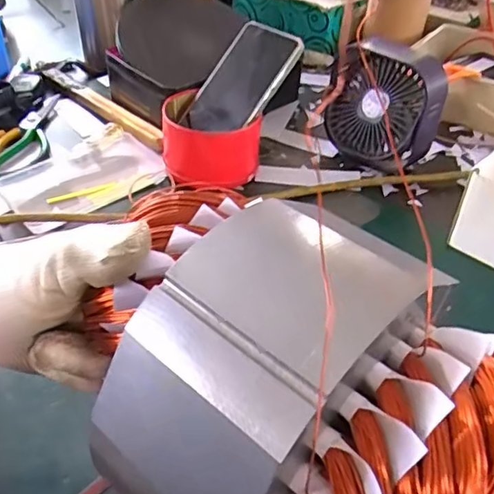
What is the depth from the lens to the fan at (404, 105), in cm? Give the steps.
Opposite edges: (409, 47), (364, 166)
Real size across the view ≈ 13.4 cm
Size in the image = √((409 - 364)² + (166 - 47)²) = 127 px
Focal length ≈ 550 px
Distance = focal length · real size / size in the image = 550 · 13.4 / 127 = 58.0 cm
